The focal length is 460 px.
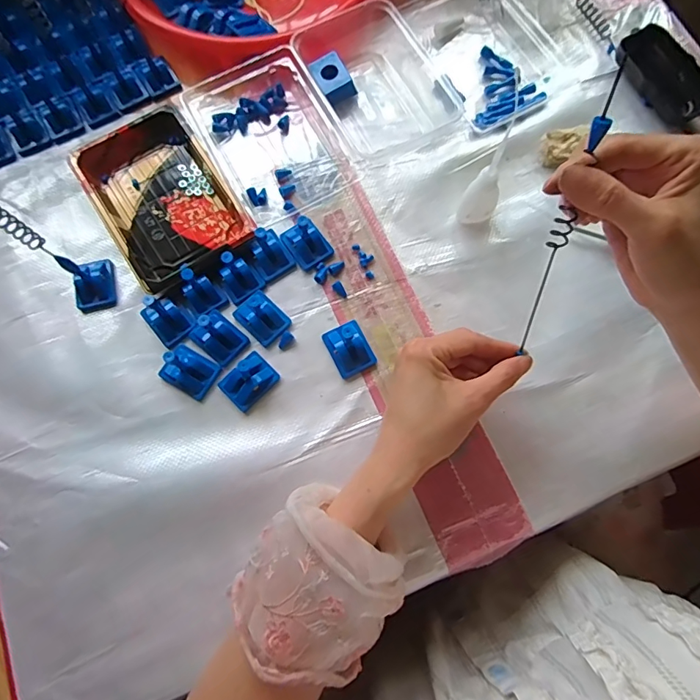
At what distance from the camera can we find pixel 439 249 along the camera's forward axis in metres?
0.435

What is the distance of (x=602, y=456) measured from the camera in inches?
15.01

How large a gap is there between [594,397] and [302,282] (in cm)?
27.5

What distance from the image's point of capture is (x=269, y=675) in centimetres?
27.7

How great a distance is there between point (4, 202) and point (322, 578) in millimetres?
459

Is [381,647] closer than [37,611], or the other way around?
[37,611]

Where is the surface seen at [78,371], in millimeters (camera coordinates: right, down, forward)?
(-234, 19, 399)

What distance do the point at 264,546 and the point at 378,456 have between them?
94 mm

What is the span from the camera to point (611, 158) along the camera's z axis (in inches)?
10.27

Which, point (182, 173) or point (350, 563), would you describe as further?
point (182, 173)

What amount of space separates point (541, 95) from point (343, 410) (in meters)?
0.377

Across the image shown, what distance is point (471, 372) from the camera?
14.47 inches

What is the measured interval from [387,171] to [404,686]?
1.523 feet

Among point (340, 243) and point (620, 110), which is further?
point (620, 110)

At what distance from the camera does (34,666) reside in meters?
0.343

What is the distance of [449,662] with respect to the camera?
1.261 ft

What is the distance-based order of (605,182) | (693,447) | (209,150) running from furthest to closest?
(209,150)
(693,447)
(605,182)

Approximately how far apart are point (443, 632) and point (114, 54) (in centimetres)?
66.4

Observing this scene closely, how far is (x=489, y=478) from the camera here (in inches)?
14.78

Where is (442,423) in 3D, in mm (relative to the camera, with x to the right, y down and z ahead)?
(62, 50, 314)

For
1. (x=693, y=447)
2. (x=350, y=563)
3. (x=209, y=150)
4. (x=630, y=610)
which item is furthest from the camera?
(x=209, y=150)

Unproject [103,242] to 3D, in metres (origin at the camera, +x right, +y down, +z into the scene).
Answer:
(-0.236, -0.103, 0.444)

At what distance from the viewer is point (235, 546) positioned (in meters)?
0.361
